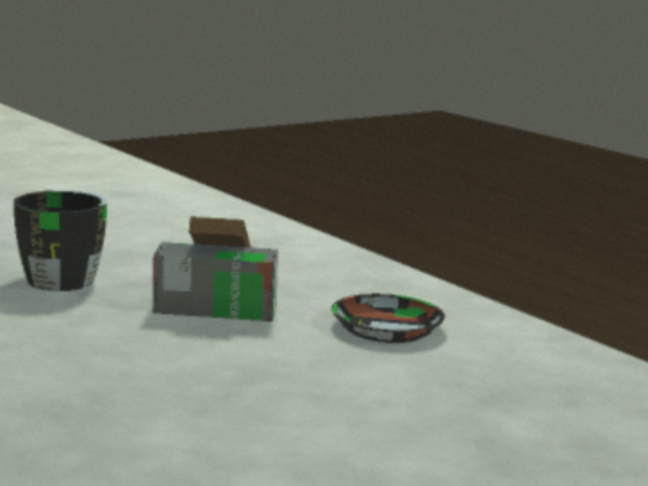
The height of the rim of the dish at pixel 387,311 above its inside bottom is 0.011 m.
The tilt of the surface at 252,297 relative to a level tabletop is 90°.
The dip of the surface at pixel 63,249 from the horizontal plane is 82°.
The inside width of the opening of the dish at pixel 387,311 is 0.077 m.
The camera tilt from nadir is 74°.
